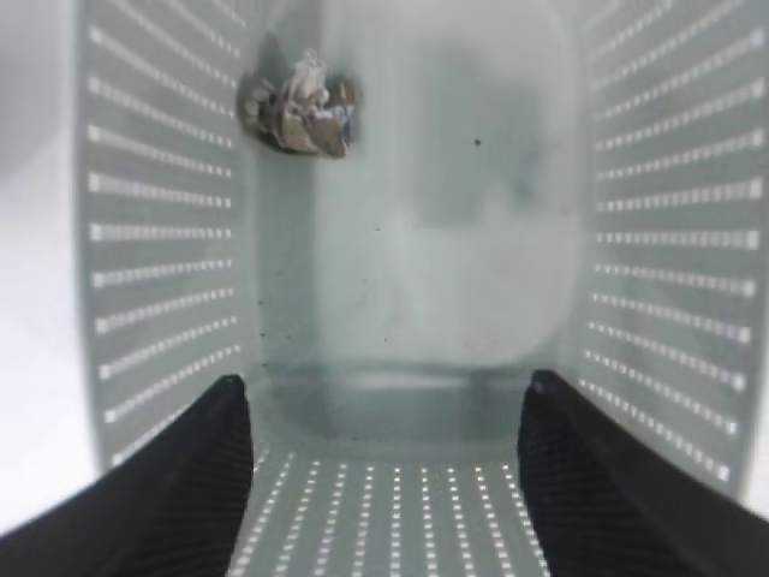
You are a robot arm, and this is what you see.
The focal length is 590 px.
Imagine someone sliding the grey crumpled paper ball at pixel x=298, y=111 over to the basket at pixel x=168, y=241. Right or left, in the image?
Left
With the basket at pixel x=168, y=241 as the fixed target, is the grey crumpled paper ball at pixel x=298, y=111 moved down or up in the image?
Down
